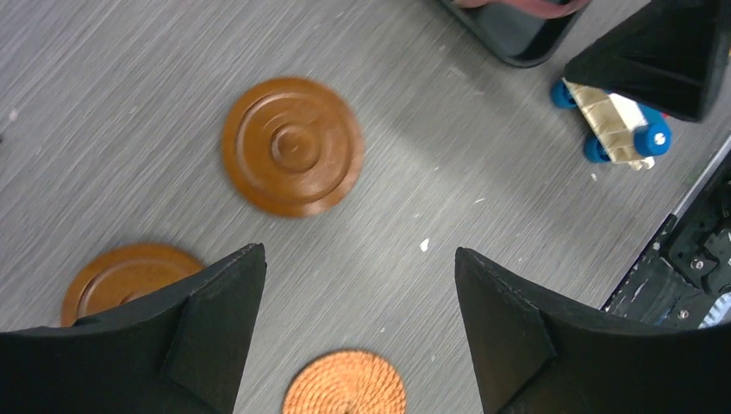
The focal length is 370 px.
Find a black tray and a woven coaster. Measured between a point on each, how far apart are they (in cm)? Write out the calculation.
Black tray: pixel (521, 38), depth ~ 33.5 cm
Woven coaster: pixel (348, 383), depth ~ 31.7 cm
Difference in the image plane ~ 34.2 cm
Depth difference = 33.5 - 31.7 = 1.8 cm
Total distance = sqrt(difference in the image plane**2 + depth difference**2) = sqrt(34.2**2 + 1.8**2) = 34.2 cm
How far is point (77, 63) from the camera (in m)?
0.264
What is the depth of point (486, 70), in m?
0.331
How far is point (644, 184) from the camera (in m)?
0.376
